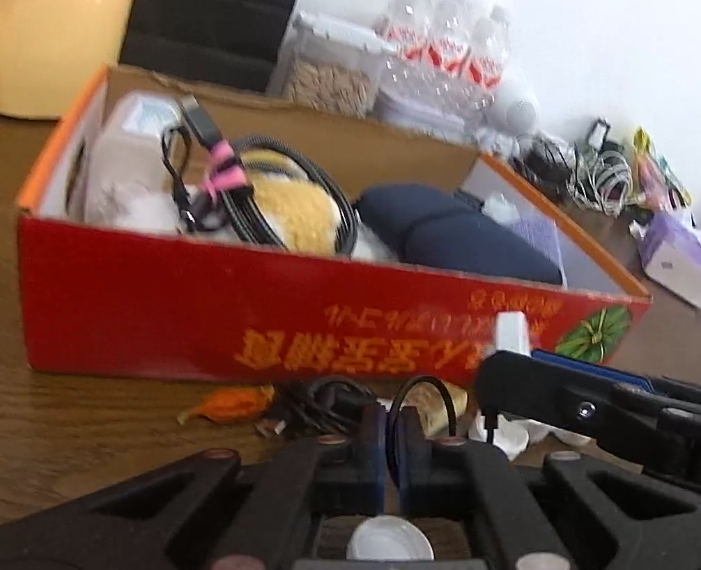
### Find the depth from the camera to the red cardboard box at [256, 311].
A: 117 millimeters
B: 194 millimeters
B

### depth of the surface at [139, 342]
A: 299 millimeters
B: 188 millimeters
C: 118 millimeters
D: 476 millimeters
B

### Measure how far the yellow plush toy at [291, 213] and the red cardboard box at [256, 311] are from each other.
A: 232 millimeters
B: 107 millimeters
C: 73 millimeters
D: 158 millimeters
C

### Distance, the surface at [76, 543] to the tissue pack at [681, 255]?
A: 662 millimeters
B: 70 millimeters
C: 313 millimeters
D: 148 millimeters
A

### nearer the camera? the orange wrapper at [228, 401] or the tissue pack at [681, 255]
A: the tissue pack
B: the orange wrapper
B

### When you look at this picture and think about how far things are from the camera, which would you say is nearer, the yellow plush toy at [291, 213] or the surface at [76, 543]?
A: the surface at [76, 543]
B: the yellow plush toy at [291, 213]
A

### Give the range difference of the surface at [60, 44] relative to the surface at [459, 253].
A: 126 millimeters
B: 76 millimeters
B

